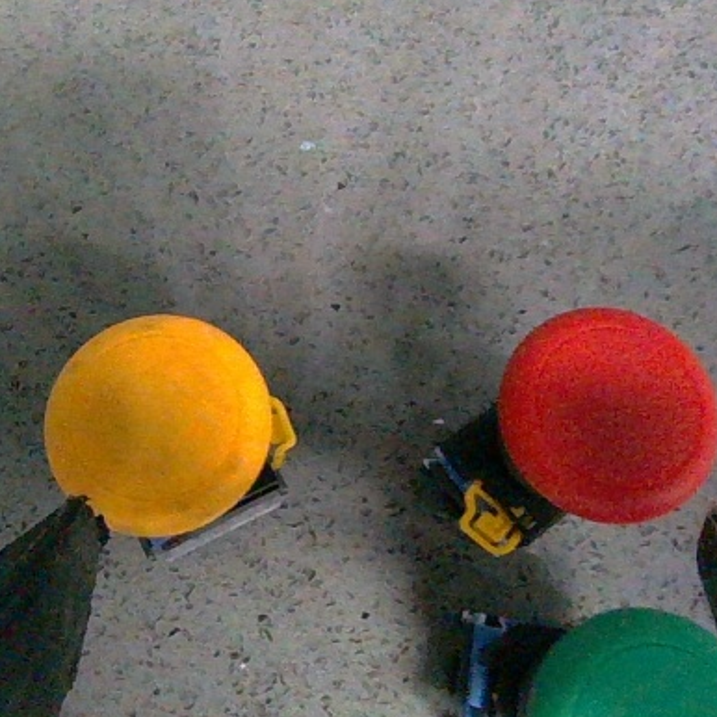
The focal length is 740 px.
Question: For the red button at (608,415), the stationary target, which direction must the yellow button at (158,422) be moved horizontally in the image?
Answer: right

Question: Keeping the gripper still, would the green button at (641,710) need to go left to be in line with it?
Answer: yes

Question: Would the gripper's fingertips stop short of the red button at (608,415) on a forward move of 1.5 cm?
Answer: yes

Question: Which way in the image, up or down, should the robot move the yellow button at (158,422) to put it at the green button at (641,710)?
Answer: down

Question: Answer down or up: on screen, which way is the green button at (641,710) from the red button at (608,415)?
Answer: down

